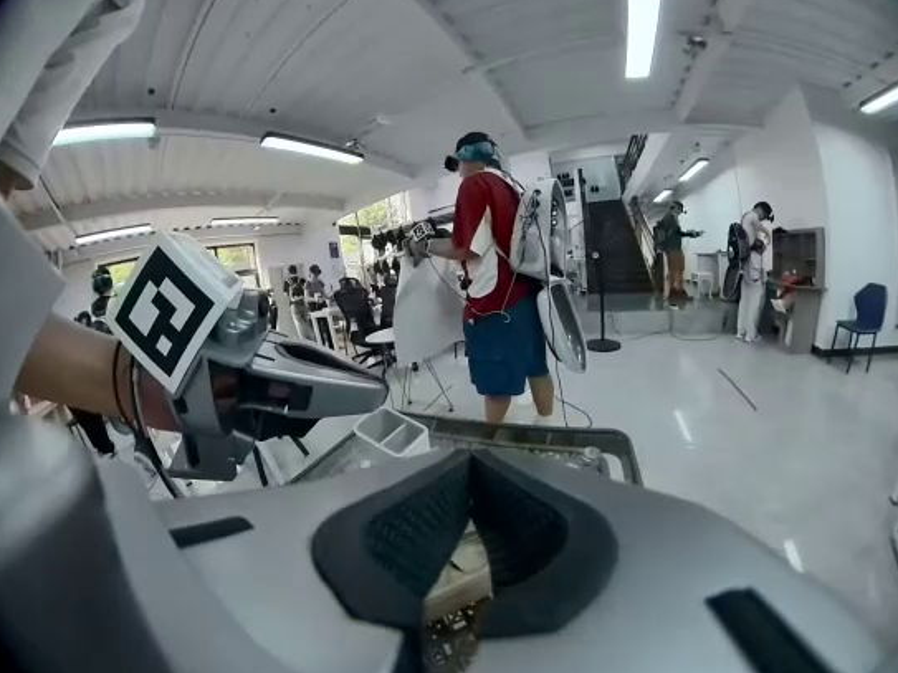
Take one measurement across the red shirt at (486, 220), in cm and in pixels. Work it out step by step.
Physical span ≈ 54.2 cm
Endpoints: (479, 172), (501, 308)
Span in the image = √((501 - 479)² + (308 - 172)²) = 138 px
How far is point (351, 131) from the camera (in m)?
2.305
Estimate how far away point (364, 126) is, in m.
2.278
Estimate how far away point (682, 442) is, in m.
1.072
